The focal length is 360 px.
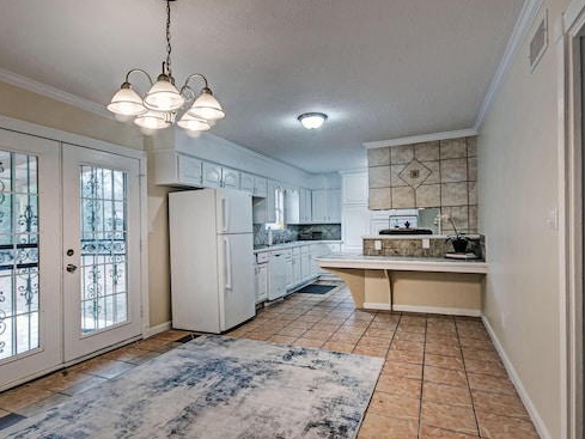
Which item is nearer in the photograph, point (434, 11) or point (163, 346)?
point (434, 11)

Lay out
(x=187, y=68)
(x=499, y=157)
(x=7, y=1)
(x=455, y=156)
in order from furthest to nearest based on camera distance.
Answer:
1. (x=455, y=156)
2. (x=499, y=157)
3. (x=187, y=68)
4. (x=7, y=1)

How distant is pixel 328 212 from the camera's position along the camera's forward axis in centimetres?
834

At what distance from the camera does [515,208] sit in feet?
8.80

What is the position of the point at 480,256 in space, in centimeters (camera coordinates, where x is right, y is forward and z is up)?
(235, 465, -47)

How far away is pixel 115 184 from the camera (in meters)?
3.69

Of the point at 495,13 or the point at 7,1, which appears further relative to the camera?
the point at 495,13

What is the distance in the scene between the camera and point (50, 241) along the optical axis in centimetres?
303

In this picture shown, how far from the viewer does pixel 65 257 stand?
3.16 metres

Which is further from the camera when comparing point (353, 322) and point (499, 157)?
point (353, 322)

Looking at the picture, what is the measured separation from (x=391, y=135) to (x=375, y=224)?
2732 mm

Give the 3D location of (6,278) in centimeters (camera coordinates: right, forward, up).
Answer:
(-226, 272, -46)

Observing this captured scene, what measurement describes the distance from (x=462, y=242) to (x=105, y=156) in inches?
167

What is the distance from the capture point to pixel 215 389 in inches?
105

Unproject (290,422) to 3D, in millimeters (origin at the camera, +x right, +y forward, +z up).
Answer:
(-19, 2217, -1257)

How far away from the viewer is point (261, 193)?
20.0 ft

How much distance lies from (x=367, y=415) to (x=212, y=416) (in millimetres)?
995

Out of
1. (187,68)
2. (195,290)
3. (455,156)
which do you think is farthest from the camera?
(455,156)

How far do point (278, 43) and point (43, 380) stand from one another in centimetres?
324

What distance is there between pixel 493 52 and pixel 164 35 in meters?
2.33

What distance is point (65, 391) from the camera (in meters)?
2.67

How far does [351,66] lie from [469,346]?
284 centimetres

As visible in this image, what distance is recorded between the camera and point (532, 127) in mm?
2167
